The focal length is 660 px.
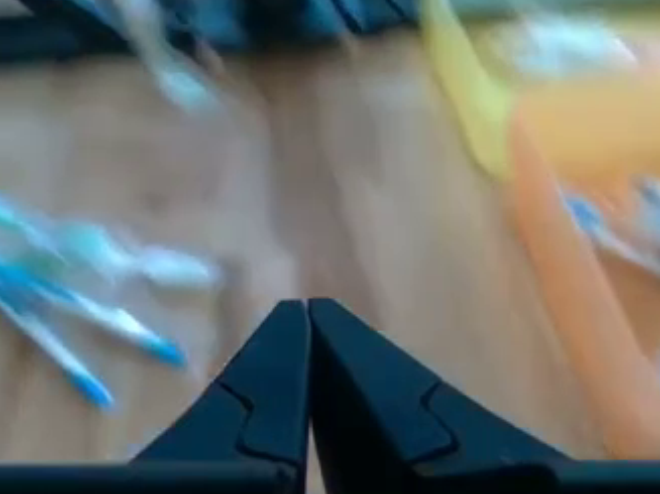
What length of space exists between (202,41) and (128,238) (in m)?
0.20

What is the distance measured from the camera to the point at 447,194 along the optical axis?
38.4 centimetres

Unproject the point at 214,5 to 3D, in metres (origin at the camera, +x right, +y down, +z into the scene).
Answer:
(-0.092, -0.192, 0.501)

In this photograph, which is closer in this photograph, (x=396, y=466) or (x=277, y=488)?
(x=277, y=488)

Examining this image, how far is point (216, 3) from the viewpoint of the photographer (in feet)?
1.65

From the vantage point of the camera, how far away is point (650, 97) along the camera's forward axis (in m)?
0.35

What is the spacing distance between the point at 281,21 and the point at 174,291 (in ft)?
0.82

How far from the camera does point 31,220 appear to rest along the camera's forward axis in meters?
0.37

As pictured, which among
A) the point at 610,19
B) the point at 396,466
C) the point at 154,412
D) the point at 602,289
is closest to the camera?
the point at 396,466

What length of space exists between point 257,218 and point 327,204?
42 mm

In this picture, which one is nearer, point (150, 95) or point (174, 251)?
point (174, 251)

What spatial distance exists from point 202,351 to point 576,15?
378 mm

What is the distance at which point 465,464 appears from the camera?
0.06 m

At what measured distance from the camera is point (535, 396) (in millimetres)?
297

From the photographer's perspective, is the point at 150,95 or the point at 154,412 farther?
the point at 150,95

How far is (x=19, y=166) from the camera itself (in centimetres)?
40.6

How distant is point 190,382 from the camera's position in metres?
0.30

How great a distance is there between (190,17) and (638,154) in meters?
0.33

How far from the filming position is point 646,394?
235mm

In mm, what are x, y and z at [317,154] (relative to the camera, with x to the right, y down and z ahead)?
(-9, -59, 410)

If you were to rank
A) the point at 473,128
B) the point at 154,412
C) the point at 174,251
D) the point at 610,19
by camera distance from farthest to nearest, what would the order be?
the point at 610,19, the point at 473,128, the point at 174,251, the point at 154,412

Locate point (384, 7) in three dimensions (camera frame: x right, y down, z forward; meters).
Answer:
(0.041, -0.188, 0.511)

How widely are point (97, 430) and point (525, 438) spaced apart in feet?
0.84
